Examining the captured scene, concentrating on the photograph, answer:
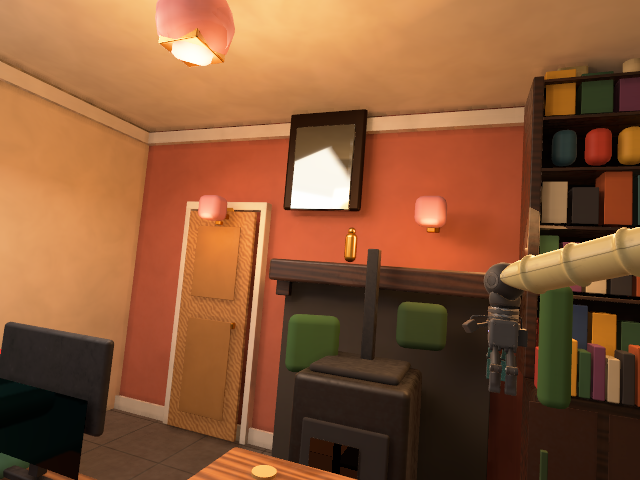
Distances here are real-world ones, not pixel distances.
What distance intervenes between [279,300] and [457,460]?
1864 millimetres

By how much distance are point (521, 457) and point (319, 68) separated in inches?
115.48

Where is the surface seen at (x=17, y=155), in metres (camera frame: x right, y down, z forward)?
(-2.396, -0.669, 3.109)

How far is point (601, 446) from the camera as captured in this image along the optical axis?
2.041 m

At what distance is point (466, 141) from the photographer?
3175mm

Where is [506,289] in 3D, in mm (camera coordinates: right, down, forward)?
(403, 107, 848)

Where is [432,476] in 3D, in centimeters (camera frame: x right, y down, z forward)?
(78.5, 165.1, 273.9)

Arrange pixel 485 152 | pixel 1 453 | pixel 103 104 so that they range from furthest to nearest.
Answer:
pixel 103 104 → pixel 485 152 → pixel 1 453

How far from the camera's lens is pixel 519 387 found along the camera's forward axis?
285.6 cm

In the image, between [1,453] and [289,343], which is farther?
[289,343]

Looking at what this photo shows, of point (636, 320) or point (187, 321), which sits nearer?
point (636, 320)

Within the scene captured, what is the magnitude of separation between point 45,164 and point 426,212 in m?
3.150

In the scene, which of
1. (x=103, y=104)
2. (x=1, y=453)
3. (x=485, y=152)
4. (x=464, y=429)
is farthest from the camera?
(x=103, y=104)

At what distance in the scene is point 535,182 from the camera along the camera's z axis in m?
2.369

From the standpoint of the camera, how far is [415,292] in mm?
2702

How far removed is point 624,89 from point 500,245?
122.9 cm

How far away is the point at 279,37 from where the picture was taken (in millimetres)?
2413

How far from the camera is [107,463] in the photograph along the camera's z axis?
297.7 cm

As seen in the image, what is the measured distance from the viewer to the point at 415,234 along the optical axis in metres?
3.237

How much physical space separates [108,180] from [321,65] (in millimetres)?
2501

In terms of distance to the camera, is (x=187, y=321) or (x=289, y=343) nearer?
(x=289, y=343)

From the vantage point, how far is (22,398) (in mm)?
1838

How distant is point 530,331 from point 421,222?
973 mm
